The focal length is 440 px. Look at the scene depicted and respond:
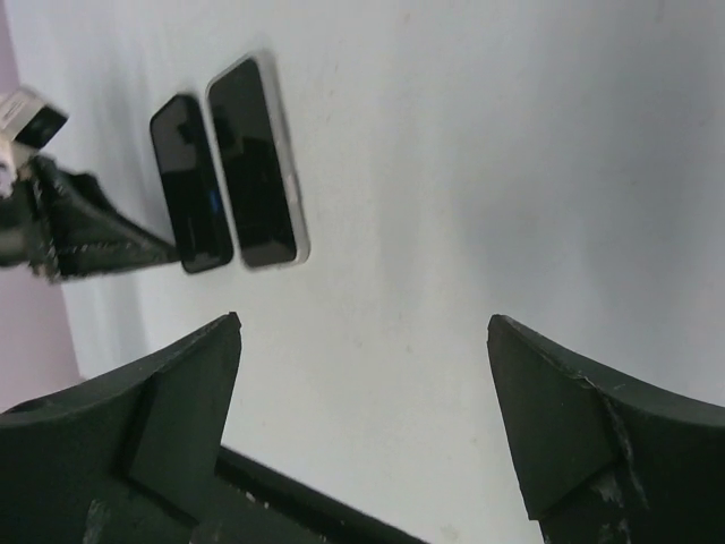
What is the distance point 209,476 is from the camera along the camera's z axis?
0.120 meters

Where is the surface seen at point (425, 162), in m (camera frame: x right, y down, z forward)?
(0.032, -0.061, 0.242)

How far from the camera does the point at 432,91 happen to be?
232mm

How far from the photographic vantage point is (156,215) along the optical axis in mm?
453

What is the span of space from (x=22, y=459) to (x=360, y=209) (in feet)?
0.768

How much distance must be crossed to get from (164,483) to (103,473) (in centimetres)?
2.4

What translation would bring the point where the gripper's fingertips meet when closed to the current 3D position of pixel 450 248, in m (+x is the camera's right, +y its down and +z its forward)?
(0.046, -0.031, 0.092)

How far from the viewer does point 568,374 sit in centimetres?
9.2

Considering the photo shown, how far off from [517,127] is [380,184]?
0.086 meters

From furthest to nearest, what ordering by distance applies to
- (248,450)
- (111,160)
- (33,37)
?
1. (33,37)
2. (111,160)
3. (248,450)

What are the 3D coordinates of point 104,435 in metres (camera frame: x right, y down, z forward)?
(-0.044, 0.027, 0.073)

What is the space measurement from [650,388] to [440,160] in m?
0.172

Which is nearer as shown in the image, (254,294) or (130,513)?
(130,513)

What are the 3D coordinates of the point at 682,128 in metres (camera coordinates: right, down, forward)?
(0.120, -0.056, 0.167)

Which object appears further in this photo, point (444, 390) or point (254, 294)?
point (254, 294)

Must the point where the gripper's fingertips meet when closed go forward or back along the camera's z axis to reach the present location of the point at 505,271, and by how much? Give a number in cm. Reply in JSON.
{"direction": "forward", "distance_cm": 7.3}

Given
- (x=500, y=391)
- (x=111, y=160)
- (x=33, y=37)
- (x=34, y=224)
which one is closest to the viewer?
(x=500, y=391)

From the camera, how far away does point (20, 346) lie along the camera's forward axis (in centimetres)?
69.9

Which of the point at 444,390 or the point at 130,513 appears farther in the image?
the point at 444,390

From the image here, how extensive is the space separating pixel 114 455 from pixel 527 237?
0.621ft

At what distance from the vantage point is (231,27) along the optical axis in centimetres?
32.6

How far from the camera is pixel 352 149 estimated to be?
27.3cm

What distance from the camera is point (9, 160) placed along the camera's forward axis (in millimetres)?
348

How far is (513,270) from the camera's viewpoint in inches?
8.67

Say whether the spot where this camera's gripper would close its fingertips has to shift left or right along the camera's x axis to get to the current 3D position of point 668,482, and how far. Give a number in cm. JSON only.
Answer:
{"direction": "right", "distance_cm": 4.3}

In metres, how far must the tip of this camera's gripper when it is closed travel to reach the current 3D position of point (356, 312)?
0.146
